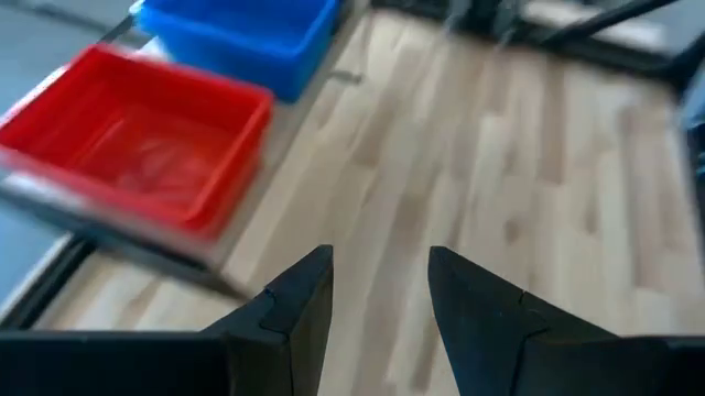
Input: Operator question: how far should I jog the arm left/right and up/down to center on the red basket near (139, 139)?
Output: left 0.203 metres, up 0.000 metres
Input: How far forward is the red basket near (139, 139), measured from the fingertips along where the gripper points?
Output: 0.217 metres
